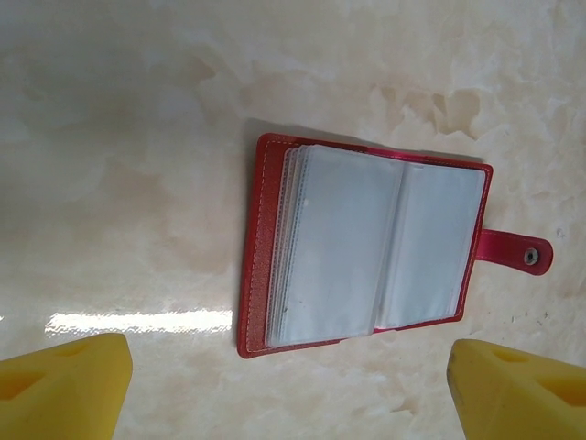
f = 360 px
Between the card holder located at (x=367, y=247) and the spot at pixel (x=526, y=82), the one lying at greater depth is the spot at pixel (x=526, y=82).
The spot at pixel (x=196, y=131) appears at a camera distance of 14.4 centimetres.
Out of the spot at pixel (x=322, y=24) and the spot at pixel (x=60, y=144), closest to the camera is the spot at pixel (x=60, y=144).
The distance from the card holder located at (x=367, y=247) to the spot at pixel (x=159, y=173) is 10.7 centimetres.
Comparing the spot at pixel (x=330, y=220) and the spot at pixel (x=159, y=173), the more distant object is the spot at pixel (x=330, y=220).
